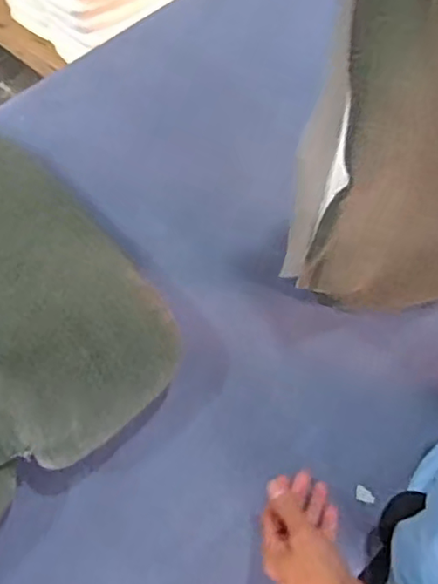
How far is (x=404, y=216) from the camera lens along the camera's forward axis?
2.014 ft

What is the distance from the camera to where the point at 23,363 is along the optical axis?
0.634 metres

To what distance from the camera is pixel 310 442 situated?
68.8cm

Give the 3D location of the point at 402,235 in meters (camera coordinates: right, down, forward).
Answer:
(0.200, -0.062, 0.637)

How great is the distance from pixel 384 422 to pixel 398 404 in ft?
0.096

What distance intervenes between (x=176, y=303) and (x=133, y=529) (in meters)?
0.248

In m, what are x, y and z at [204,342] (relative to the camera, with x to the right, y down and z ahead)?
(-0.016, 0.058, 0.718)

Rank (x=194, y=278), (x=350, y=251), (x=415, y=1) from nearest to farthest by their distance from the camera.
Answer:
(x=415, y=1)
(x=350, y=251)
(x=194, y=278)

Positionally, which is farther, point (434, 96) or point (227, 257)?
point (227, 257)

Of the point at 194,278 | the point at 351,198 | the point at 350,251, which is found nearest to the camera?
the point at 351,198

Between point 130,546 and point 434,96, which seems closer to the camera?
point 434,96

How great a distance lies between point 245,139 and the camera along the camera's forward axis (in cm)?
81.3

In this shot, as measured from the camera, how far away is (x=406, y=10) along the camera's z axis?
488 mm

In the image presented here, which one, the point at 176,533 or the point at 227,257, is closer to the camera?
the point at 176,533

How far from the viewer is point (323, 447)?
0.687 meters

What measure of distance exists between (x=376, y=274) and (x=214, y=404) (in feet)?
0.778

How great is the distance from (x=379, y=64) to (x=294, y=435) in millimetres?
409

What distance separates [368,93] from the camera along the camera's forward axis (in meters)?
0.521

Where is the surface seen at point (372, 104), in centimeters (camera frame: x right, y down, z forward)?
(14.0, -17.2, 52.6)

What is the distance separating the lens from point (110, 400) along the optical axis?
25.18 inches

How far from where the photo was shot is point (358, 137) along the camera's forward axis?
54.1cm

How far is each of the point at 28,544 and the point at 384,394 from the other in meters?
0.417

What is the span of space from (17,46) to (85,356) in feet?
5.022
